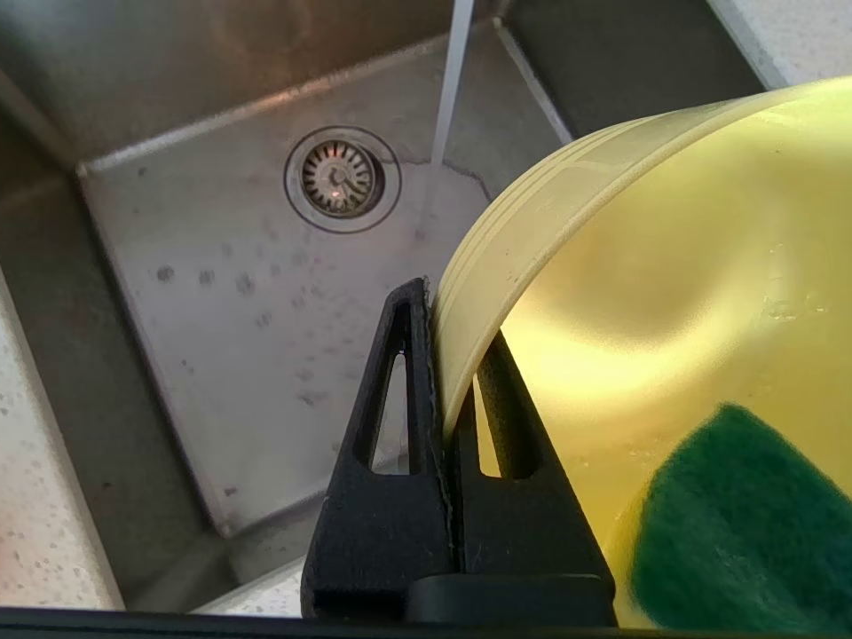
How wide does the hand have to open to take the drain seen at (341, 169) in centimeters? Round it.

around 11 cm

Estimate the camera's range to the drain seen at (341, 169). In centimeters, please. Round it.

around 58 cm

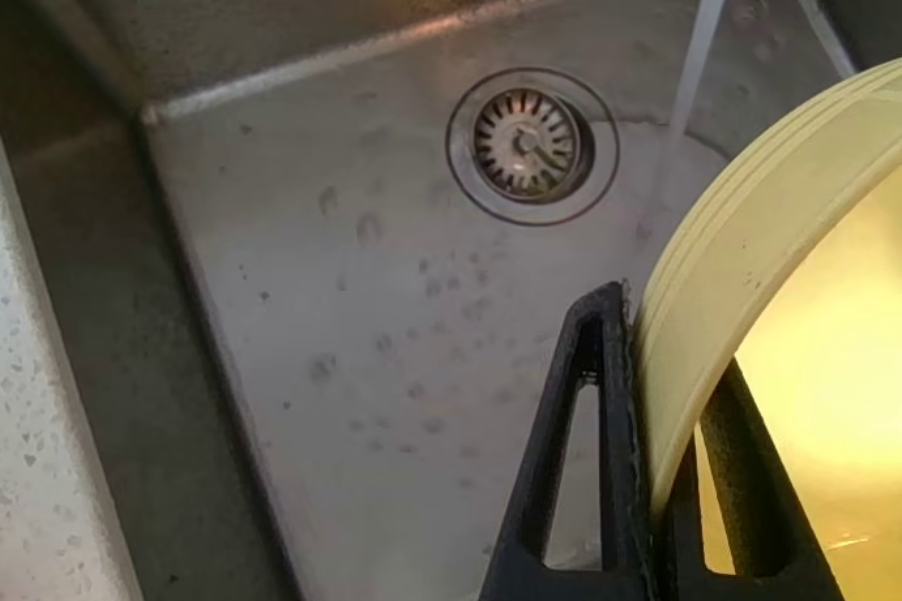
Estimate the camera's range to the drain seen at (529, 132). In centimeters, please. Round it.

around 58 cm

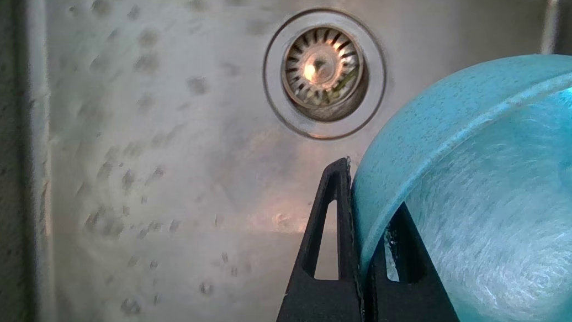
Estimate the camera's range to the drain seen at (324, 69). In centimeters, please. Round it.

around 33 cm

